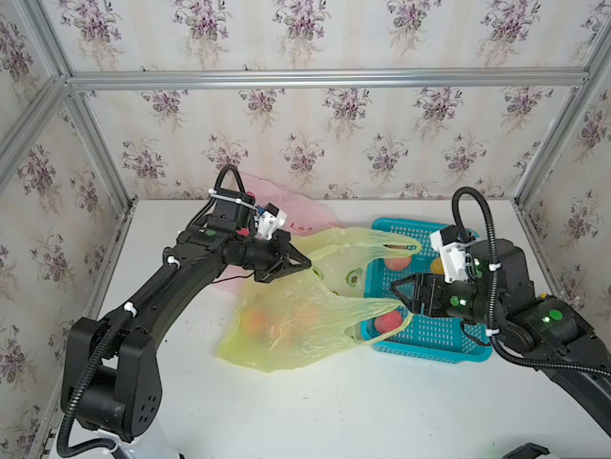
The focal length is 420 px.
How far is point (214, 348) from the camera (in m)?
0.92
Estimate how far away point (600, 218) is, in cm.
97.5
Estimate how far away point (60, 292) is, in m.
0.96
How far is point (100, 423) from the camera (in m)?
0.47
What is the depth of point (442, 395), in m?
0.87
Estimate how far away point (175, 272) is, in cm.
55.7
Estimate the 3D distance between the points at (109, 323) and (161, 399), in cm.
11.9
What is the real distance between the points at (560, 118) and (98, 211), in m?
1.22
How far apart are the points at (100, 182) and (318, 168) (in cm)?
59.7
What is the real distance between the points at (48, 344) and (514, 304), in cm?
92.8
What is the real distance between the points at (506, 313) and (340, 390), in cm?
43.5
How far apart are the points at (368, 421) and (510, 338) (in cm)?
41.2
